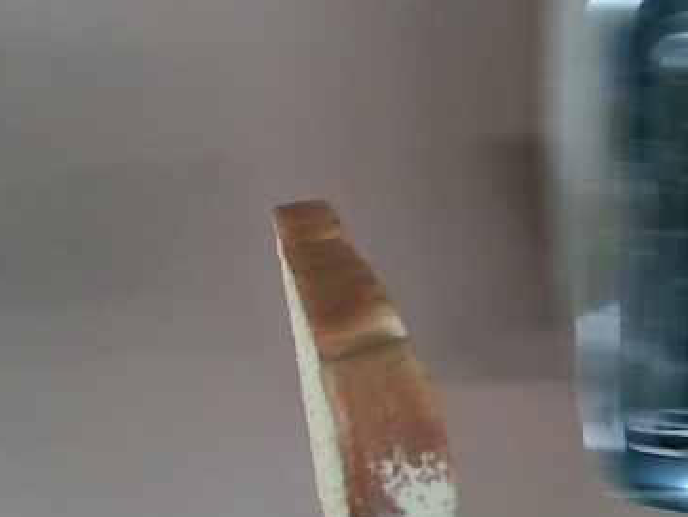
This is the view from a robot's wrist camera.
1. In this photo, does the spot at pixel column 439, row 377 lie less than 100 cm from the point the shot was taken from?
Yes.
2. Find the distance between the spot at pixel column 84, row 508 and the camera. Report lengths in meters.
0.594 m.
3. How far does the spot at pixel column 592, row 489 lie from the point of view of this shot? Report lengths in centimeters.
51.9 cm.
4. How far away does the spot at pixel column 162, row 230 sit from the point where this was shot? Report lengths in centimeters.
47.2 cm.
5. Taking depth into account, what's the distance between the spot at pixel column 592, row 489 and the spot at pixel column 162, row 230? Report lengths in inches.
13.8 in.
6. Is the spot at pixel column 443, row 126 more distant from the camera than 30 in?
No.
